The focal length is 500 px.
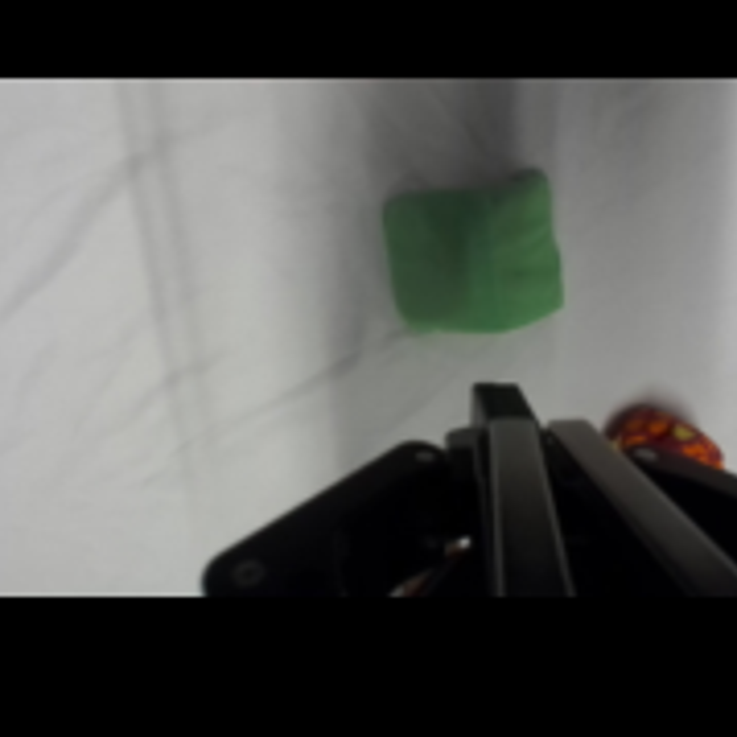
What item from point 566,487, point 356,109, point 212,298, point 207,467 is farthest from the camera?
point 207,467

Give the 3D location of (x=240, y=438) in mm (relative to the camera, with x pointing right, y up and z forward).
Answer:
(-86, -47, 349)

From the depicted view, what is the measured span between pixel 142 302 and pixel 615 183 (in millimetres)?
304

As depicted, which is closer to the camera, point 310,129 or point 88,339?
point 310,129

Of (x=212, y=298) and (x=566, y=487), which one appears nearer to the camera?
(x=566, y=487)

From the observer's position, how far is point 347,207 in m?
0.30

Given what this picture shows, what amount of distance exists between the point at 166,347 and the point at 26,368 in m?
0.09

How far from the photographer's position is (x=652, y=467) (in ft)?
0.33

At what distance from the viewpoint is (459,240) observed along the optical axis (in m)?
0.26

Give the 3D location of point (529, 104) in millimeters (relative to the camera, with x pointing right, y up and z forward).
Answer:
(94, 155, 279)

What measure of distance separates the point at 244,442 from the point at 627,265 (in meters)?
0.28

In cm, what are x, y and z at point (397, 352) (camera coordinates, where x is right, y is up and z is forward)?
(1.9, 1.1, 32.5)

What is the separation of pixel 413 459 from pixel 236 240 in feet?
0.79

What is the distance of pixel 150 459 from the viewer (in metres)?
0.36

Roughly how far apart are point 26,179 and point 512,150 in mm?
292

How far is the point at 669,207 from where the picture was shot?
0.950ft

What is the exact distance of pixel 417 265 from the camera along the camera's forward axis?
280 millimetres

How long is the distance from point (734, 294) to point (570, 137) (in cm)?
14.7

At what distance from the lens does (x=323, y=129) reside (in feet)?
0.95

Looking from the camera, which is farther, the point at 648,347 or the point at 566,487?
the point at 648,347

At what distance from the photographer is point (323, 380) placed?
1.094 ft

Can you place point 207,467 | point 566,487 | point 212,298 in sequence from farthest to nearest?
point 207,467, point 212,298, point 566,487

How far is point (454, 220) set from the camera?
0.26m
